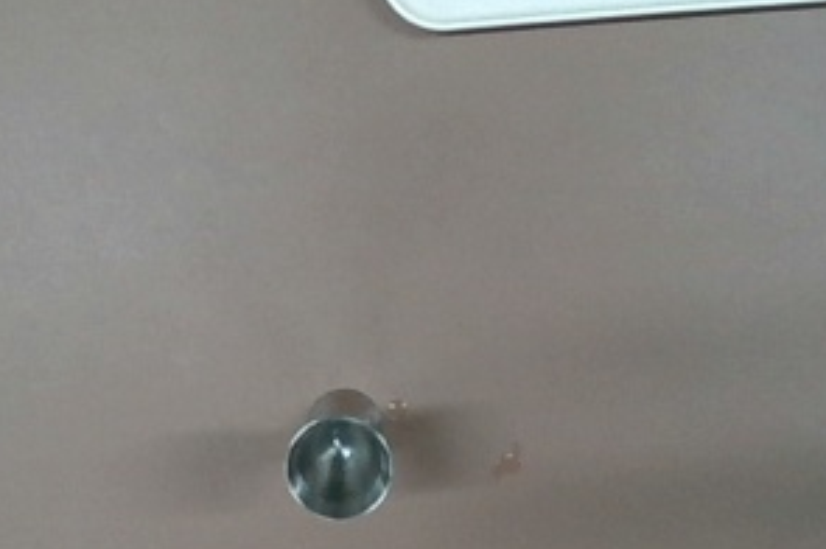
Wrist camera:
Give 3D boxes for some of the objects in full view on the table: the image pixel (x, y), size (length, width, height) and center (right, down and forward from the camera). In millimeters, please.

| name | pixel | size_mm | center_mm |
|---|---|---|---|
| small metal cup | [340, 466] | [47, 47, 116] | [-34, 83, 531] |

